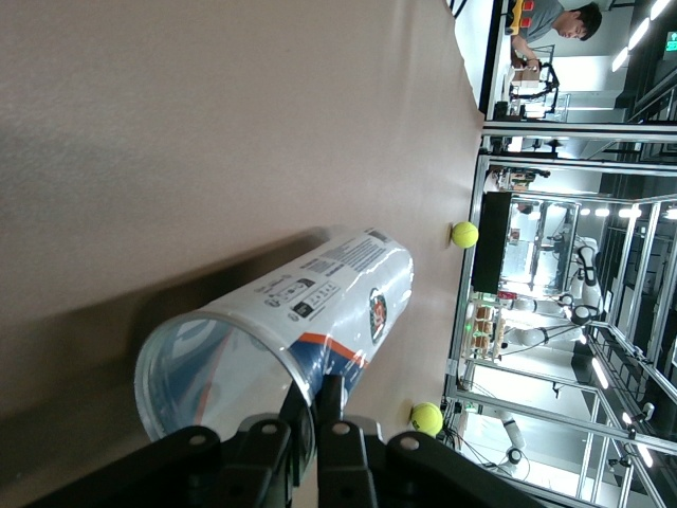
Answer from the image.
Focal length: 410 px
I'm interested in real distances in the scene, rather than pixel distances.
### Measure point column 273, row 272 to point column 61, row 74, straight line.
4.3 inches.

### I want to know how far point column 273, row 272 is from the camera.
7.8 inches.

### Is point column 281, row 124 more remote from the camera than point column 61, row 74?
Yes.

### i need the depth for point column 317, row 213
12.1 inches.

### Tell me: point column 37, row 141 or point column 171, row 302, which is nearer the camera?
Point column 37, row 141.

